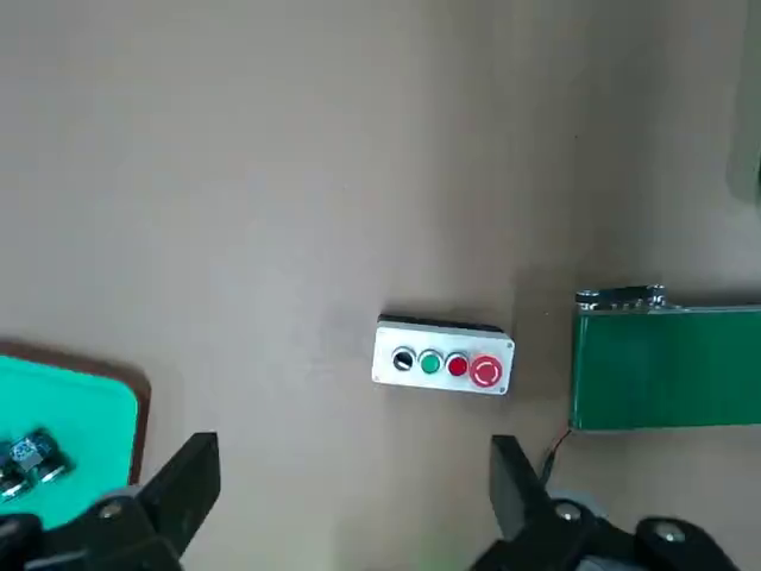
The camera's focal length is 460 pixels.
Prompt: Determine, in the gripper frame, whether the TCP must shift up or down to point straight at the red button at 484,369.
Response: down

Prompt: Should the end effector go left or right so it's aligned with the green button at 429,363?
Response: right

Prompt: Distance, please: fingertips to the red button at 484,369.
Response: approx. 0.418 m

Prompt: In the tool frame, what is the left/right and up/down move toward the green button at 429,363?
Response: 0.059 m to the right and 0.086 m down

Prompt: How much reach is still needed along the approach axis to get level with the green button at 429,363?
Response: approx. 0.394 m

